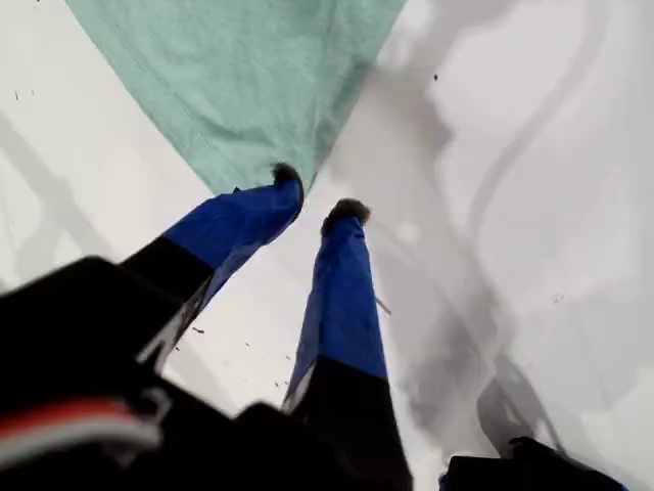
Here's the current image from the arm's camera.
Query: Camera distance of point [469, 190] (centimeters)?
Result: I'd say 28 cm.
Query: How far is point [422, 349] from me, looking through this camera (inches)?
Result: 13 in or so.
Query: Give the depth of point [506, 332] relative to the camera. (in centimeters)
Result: 30 cm or so.
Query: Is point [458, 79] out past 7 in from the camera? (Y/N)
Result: Y
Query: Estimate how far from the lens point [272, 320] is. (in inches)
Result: 14 in, roughly.
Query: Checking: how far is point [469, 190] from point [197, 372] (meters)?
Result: approx 0.26 m
